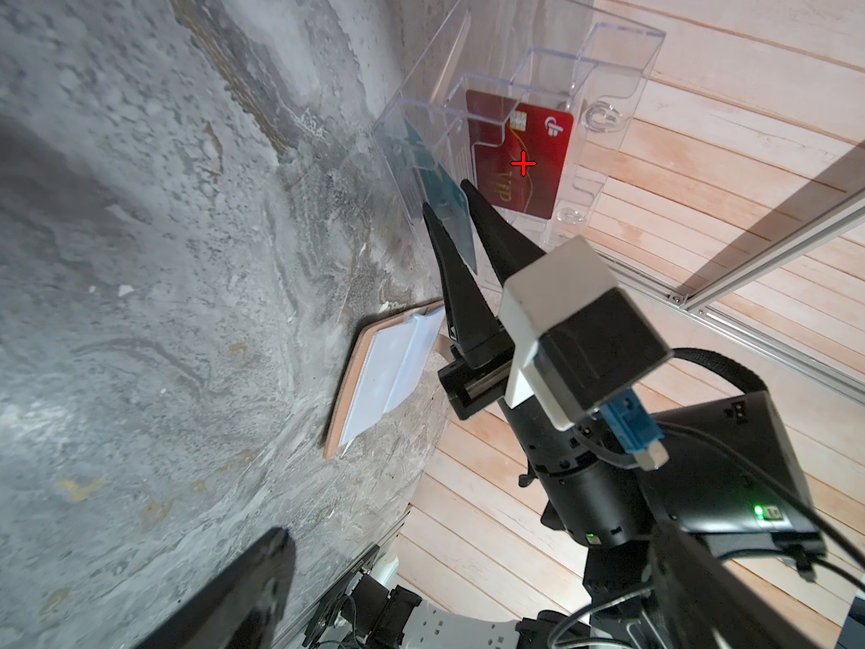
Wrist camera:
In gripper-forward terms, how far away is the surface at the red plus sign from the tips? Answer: 16.1 cm
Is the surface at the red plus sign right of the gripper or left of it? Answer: right
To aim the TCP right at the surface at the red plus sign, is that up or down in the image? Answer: up
